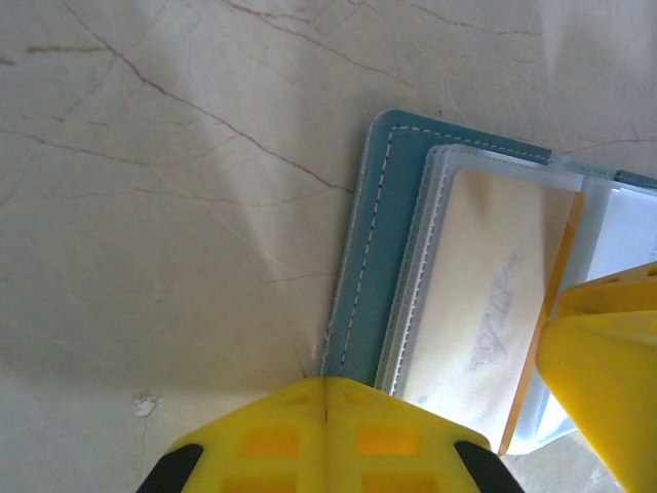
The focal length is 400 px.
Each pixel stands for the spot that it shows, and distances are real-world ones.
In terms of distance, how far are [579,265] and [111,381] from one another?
13.0 centimetres

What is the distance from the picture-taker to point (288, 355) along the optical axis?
8.9cm

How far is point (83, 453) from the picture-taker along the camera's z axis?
72 millimetres

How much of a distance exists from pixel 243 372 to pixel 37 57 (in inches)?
2.53

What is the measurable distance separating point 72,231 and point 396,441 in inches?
2.53

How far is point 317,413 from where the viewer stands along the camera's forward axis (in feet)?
0.24

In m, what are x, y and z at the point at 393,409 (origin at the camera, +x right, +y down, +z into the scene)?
(0.013, 0.029, 0.073)

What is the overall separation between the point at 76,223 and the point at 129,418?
38 mm

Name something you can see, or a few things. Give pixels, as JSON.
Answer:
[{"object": "clear sleeve", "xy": [493, 308]}]

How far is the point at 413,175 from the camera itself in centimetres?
8.7

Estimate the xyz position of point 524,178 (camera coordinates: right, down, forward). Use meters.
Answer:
(0.051, -0.018, 0.101)

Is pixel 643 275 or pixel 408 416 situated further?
pixel 643 275

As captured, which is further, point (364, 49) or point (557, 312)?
point (557, 312)

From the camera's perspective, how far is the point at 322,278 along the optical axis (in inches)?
3.49

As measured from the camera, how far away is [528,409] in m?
0.13

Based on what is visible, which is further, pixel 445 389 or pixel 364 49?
pixel 445 389

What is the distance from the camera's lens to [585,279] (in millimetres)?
127

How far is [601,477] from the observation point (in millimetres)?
212
